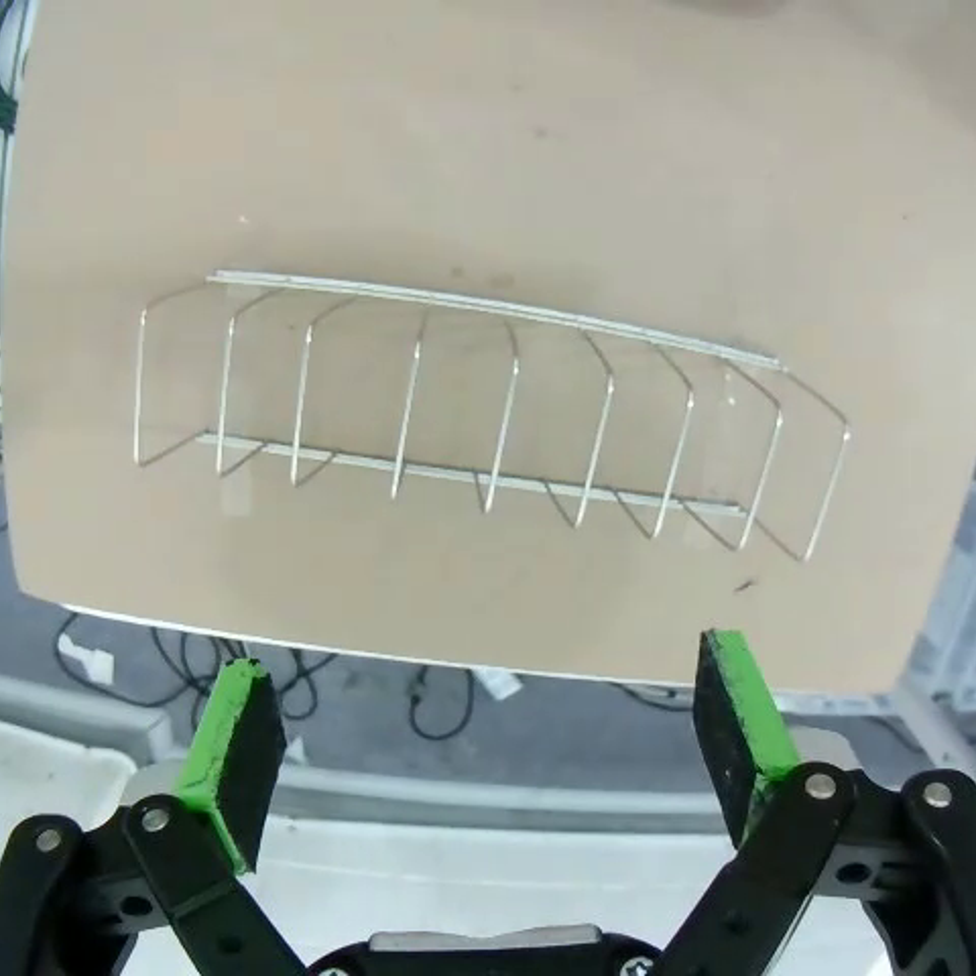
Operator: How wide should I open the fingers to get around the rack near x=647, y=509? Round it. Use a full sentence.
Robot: To fit around the rack near x=647, y=509, the fingers should spread 10 centimetres.
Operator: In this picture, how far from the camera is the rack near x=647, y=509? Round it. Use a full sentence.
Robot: The picture puts the rack near x=647, y=509 at a depth of 40 centimetres.
